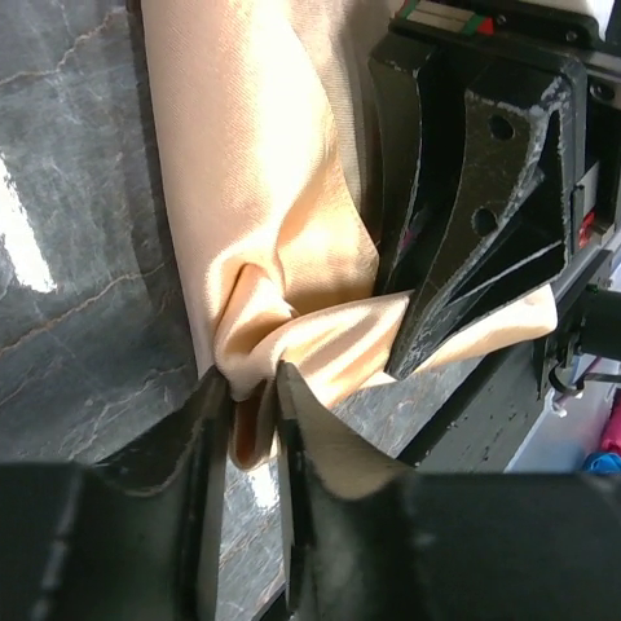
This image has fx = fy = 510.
Could you tell me how far to the left or right the cloth at (265, 126) is from the fingers, in centimeters?

0.4 centimeters to the right to line up with the cloth at (265, 126).

would 3 centimeters of forward travel leave the gripper short of the cloth at (265, 126)

Yes

